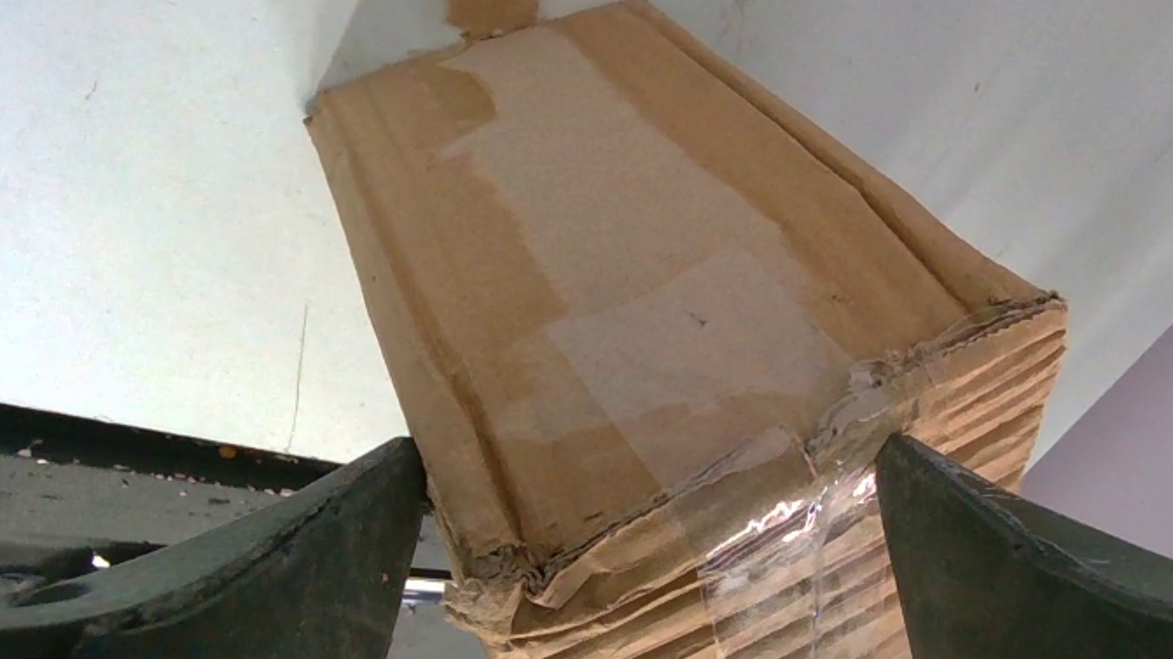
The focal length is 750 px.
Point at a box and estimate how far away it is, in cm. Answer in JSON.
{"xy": [679, 306], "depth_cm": 15.6}
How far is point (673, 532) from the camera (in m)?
0.126
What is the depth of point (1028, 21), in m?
0.365
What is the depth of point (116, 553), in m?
0.313
